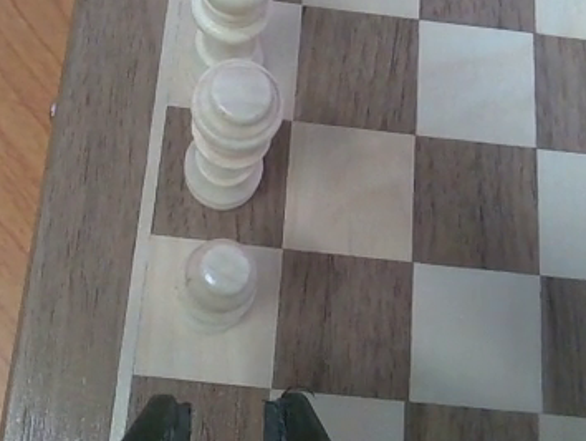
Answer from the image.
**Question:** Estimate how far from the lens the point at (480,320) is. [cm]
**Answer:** 15.1 centimetres.

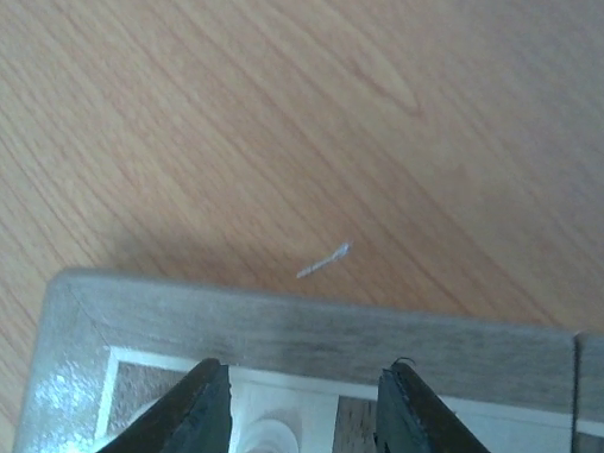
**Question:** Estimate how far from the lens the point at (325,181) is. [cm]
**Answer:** 15.4 centimetres.

